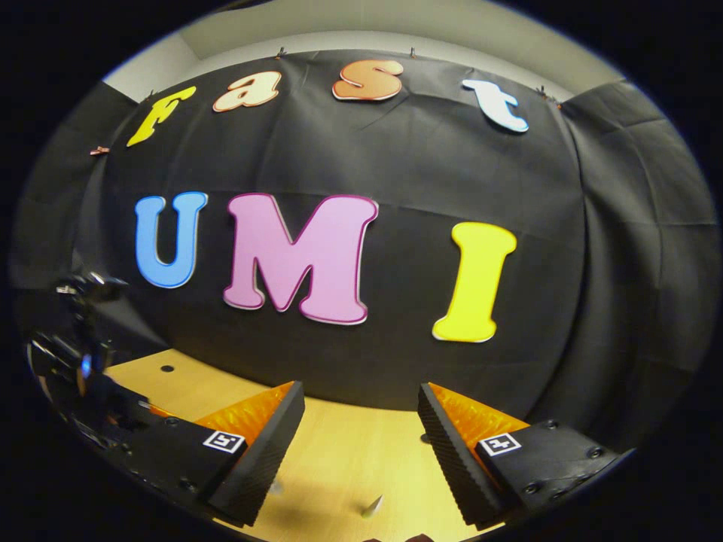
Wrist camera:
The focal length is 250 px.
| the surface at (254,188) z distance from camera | 50.3 centimeters. |
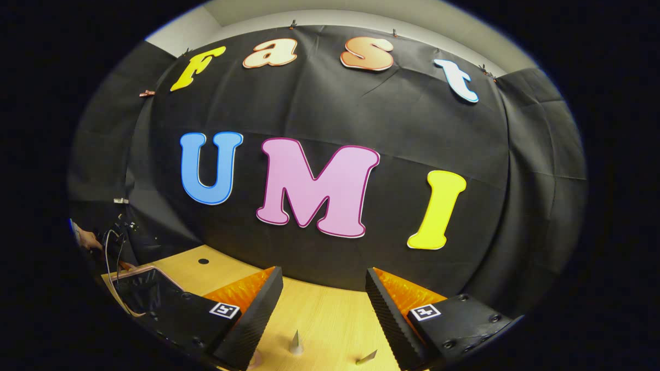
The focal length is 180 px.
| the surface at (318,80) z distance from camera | 48.7 centimeters. |
